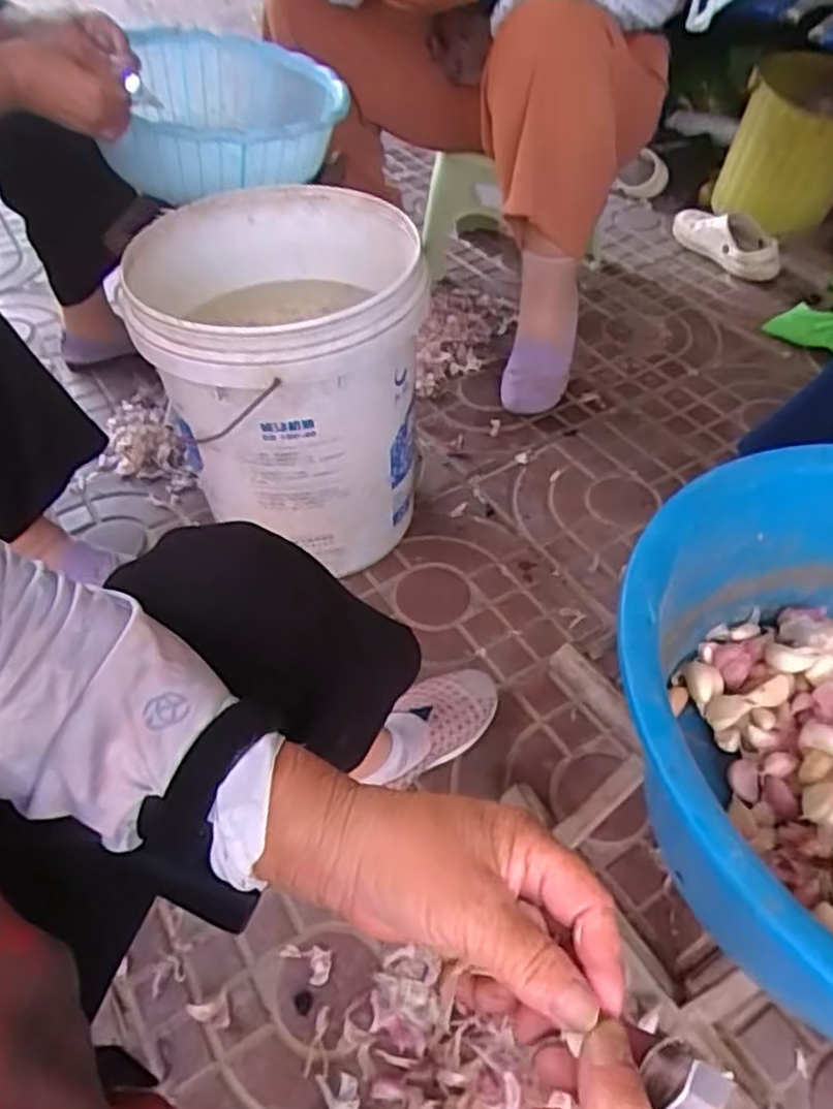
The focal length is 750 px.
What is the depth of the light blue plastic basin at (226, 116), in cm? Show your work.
Edges: (100, 145), (329, 145)
Real span ≈ 28.6 cm
Apparent span = 329 − 100 = 229 px
Depth = focal length × real span / apparent span = 750 × 28.6 / 229 = 93.7 cm
